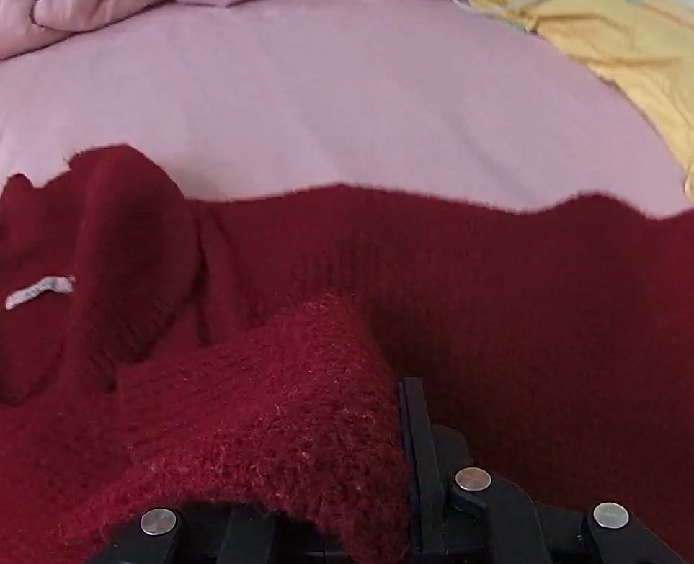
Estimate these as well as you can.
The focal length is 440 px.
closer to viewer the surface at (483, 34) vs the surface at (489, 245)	the surface at (489, 245)
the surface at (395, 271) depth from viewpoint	204 mm
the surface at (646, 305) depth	195 mm
